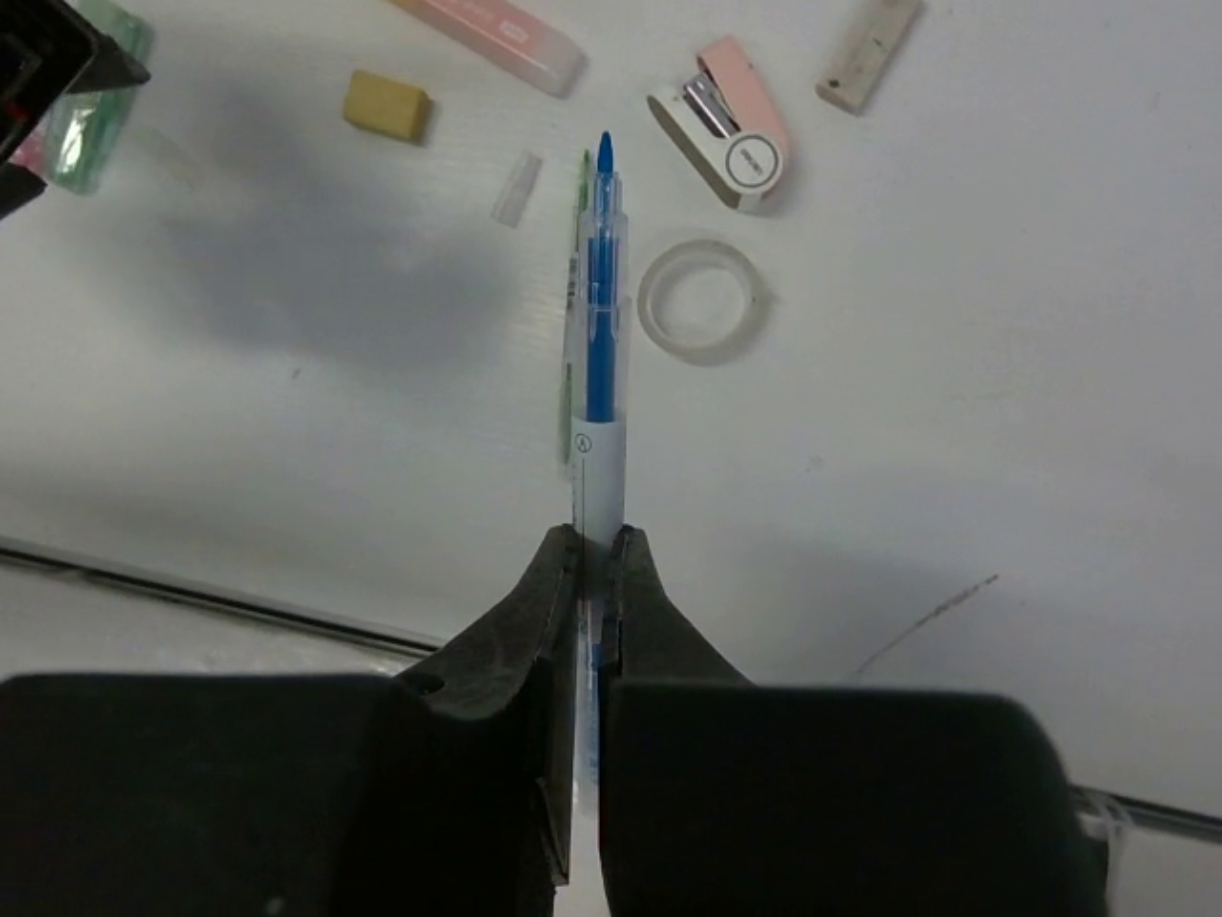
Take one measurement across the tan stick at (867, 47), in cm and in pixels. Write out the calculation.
Actual size ≈ 2.1 cm
Opposite edges: (850, 37), (891, 61)
Size in pixels = √((891 - 850)² + (61 - 37)²) = 48 px
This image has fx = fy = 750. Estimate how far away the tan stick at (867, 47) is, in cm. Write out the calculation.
Depth = focal length × actual size / size in pixels = 750 × 2.1 / 48 = 32.8 cm
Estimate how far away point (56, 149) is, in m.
0.339
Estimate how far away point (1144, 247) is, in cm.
31.4
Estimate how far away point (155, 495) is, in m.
0.356
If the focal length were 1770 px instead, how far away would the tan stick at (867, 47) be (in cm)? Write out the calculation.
Depth = focal length × actual size / size in pixels = 1770 × 2.1 / 48 = 77.4 cm
